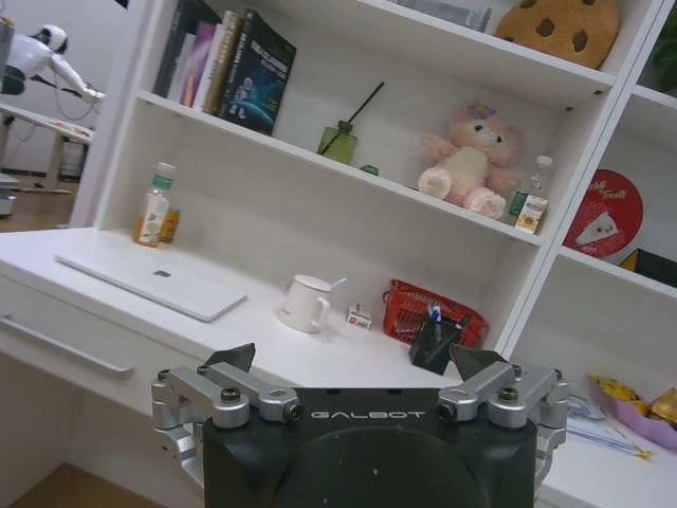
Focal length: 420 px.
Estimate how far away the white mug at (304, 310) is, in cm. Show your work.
Real span ≈ 10.7 cm
Endpoints: (296, 330), (318, 279)
Span in the image = √((318 - 296)² + (330 - 279)²) = 56 px
Depth = focal length · real span / span in the image = 420 · 10.7 / 56 = 80.2 cm
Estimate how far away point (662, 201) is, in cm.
101.6
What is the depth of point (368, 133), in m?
1.085
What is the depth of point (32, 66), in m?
2.669
